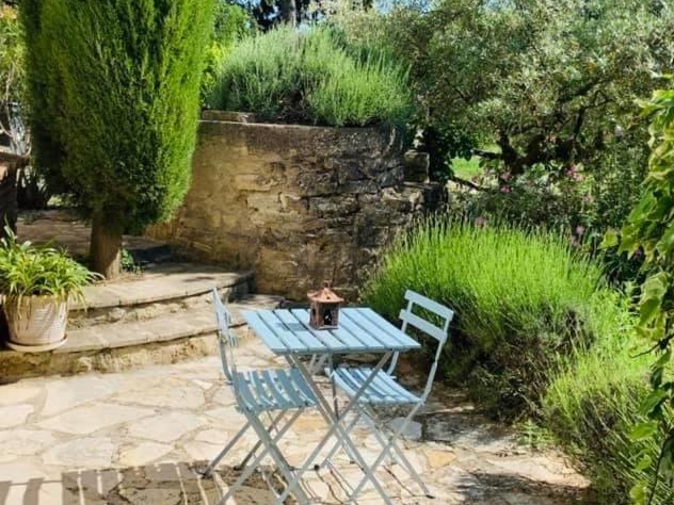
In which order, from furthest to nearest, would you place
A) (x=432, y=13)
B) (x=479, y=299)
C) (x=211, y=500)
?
1. (x=432, y=13)
2. (x=479, y=299)
3. (x=211, y=500)

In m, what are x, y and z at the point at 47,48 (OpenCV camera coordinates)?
(-2.30, -1.62, 5.91)

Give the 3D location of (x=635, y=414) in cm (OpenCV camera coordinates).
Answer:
(138, 75, 367)

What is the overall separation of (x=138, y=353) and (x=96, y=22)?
8.09ft

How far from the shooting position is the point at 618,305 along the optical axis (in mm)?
5684

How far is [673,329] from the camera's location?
92.5 inches

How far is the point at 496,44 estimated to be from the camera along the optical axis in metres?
7.54

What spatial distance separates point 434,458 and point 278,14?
18.2m

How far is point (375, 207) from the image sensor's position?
24.0ft

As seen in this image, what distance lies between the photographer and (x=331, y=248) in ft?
23.5

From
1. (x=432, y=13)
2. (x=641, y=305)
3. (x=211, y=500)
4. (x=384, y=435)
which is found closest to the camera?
(x=641, y=305)

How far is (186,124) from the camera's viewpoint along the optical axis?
6.14 metres

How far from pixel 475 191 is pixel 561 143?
1078 mm

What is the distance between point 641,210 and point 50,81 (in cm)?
489

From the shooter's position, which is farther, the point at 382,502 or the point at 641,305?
the point at 382,502

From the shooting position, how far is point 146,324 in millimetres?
5806

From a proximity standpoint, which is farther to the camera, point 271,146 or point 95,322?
point 271,146

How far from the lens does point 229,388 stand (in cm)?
526

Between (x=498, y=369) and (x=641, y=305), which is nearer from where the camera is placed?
(x=641, y=305)

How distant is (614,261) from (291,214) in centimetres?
285

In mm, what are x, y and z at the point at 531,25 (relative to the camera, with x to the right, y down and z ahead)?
(1910, -2238, 7486)

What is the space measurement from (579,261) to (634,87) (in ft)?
7.27

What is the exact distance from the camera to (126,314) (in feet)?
19.0
